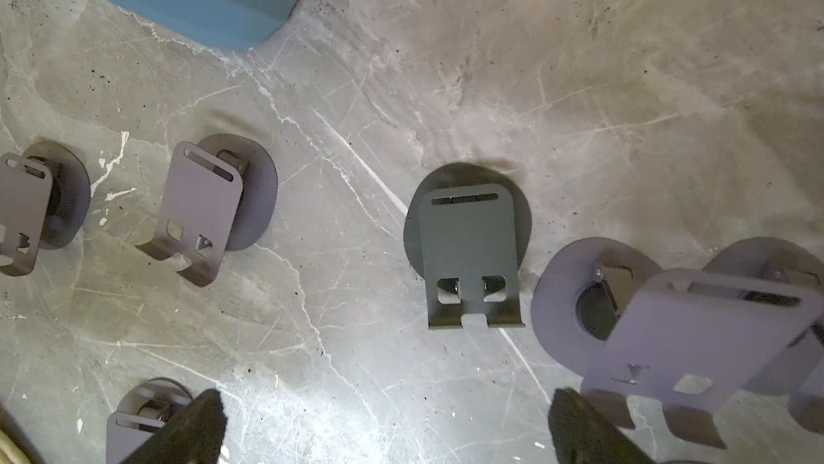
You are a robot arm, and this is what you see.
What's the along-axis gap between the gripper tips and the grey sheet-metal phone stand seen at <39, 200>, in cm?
To be level with the grey sheet-metal phone stand seen at <39, 200>, the gripper must still advance 17.9 cm.
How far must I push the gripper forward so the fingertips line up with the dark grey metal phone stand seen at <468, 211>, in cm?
Counting only the direction the gripper points, the dark grey metal phone stand seen at <468, 211> is ahead of the jaw tips by 13.5 cm.
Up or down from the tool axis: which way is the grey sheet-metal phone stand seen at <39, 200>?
In gripper coordinates, pointing straight at the grey sheet-metal phone stand seen at <39, 200> requires the gripper to move down.
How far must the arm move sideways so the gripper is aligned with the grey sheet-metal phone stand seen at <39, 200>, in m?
The lateral offset of the grey sheet-metal phone stand seen at <39, 200> from the gripper fingertips is 0.274 m left.
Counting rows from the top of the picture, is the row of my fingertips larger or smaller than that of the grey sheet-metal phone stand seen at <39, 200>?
The row number is larger for the fingertips.
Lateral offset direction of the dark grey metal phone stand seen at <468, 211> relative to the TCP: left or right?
The dark grey metal phone stand seen at <468, 211> is positioned to the gripper's right.
